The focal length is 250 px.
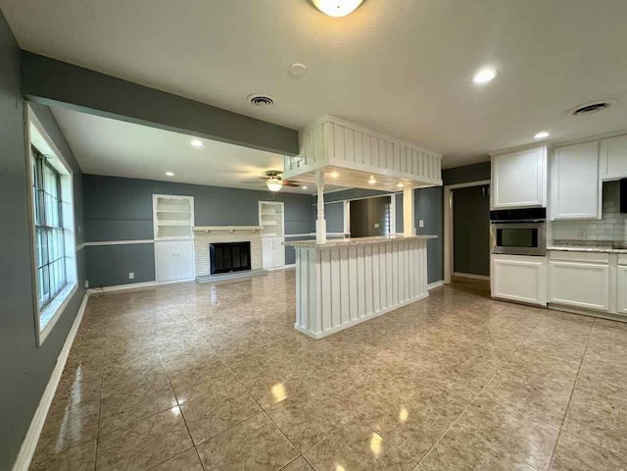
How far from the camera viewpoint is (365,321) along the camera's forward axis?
10.6ft

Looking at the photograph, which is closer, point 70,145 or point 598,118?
point 598,118

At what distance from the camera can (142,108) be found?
6.48 ft

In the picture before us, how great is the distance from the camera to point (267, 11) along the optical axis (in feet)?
4.26

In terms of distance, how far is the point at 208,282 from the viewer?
19.6 ft

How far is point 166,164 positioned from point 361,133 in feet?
11.7

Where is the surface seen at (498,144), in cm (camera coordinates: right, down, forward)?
(267, -131, 357)

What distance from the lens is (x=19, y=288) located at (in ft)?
4.74

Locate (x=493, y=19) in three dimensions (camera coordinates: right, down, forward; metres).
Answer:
(1.00, -1.21, 1.38)

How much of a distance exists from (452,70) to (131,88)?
96.6 inches

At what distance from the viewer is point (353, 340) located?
272 centimetres

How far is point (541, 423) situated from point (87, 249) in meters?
7.10

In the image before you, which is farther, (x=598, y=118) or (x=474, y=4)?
(x=598, y=118)

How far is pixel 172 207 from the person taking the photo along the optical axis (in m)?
6.40

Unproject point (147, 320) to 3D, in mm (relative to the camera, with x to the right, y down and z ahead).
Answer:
(-2341, 1195, 3482)

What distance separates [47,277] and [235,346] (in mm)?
2048

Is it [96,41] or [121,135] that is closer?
[96,41]

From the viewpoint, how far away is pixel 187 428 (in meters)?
1.56

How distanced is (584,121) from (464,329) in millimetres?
2709

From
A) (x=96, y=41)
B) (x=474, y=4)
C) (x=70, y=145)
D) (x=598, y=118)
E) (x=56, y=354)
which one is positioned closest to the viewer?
(x=474, y=4)

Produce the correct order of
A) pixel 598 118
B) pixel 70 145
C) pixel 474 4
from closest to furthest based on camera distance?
pixel 474 4, pixel 598 118, pixel 70 145

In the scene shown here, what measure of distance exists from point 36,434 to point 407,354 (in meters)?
2.72

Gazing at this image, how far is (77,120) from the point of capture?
2627mm
